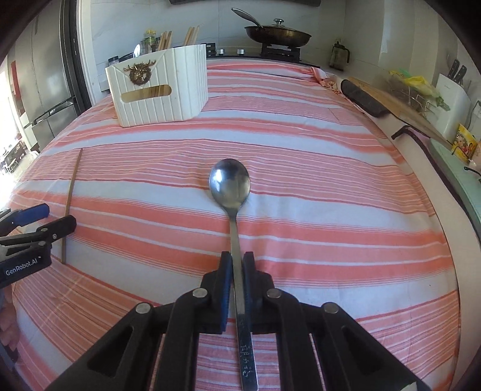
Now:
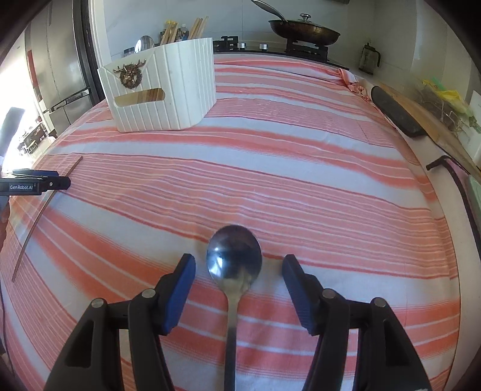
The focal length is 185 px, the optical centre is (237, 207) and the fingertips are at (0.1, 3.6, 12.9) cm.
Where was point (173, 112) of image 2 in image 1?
[178, 105]
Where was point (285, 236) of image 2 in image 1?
[286, 183]
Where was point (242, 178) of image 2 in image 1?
[245, 149]
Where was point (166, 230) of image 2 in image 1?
[191, 187]
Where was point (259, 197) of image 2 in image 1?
[261, 160]
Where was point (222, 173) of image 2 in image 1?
[229, 146]
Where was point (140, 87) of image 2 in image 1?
[149, 83]
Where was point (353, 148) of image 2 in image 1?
[328, 127]
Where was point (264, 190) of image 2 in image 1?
[264, 155]
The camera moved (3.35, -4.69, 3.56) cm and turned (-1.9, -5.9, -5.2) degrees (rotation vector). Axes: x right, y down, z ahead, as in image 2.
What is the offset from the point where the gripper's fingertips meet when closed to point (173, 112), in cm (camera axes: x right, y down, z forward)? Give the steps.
In image 1: (178, 105)
Lens distortion: noticeable, but triangulation still works here
Corrected for the turn = (178, 105) rotated by (1.9, 5.9, 5.2) degrees = (207, 95)
Parallax in x = 207 - 173 = 34 px
Pixels from centre = 207 - 237 = -30 px
Depth = (focal length · move right - pixels from centre · move ahead) / parallax = (185 · 3.35 - (-30) · 3.56) / 34 = (619.75 - (-106.8)) / 34 = 726.55 / 34 = 21.4 cm
Right of the camera ≈ -8.5 cm
Down from the camera ≈ -12.8 cm
Offset = (right, down, depth) - fingertips = (-8.5, -12.8, 21.4) - (0.1, 3.6, 12.9) = (-8.6, -16.4, 8.5) cm
If I closed now, would that point be between the fingertips? no
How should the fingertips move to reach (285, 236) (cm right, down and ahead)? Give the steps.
In image 1: (286, 183)
Lens distortion: small
Corrected for the turn = (286, 183) rotated by (1.9, 5.9, 5.2) degrees = (310, 181)
Parallax in y = 181 - 236 = -55 px
Pixels from centre = 181 - 207 = -26 px
Depth = (focal length · move down - pixels from centre · move ahead) / parallax = (185 · (-4.69) - (-26) · 3.56) / (-55) = (-867.65 - (-92.56)) / (-55) = -775.09 / (-55) = 14.1 cm
Right of the camera = (x - centre x) · depth / focal length = (285 - 237) · 14.1 / 185 = 3.7 cm
Down from the camera = (y - centre y) · depth / focal length = (236 - 207) · 14.1 / 185 = 2.2 cm
Offset = (right, down, depth) - fingertips = (3.7, 2.2, 14.1) - (0.1, 3.6, 12.9) = (3.6, -1.4, 1.2) cm
If I closed now, would that point be between the fingertips? maybe
